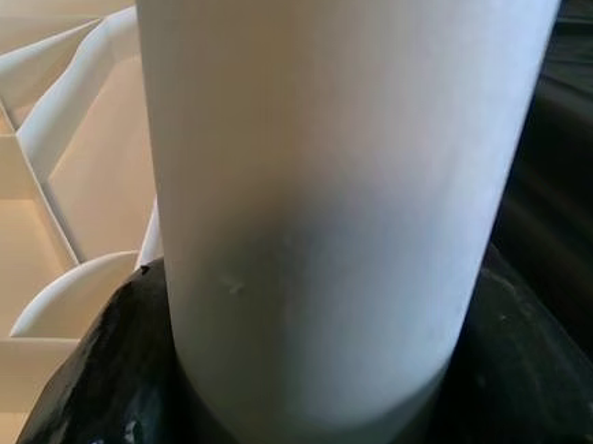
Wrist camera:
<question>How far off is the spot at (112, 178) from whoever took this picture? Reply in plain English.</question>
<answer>The depth is 9.3 in.</answer>
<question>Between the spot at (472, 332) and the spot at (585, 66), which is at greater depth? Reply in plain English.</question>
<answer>That's the spot at (585, 66).</answer>
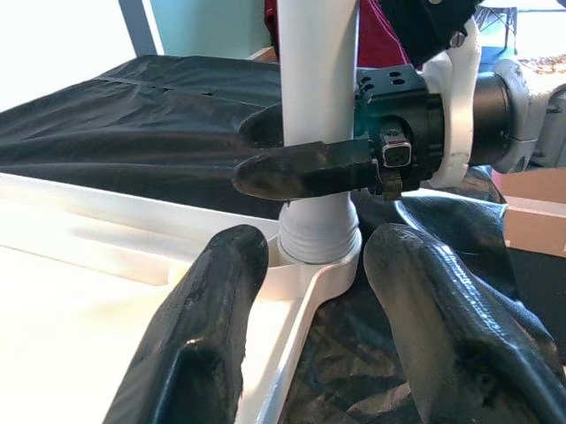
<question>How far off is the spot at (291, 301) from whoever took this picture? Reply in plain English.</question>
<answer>The depth is 8.7 in.</answer>
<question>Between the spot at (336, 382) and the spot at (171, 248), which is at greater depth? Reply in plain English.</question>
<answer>That's the spot at (171, 248).</answer>
